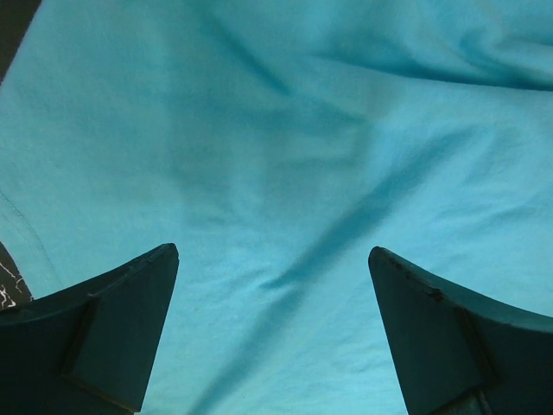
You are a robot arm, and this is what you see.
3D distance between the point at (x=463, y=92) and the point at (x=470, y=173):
43 mm
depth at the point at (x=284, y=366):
239 mm
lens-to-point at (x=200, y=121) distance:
159 mm
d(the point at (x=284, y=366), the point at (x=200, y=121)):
177 mm
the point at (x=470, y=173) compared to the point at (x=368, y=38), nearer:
the point at (x=368, y=38)
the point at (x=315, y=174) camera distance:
174 mm
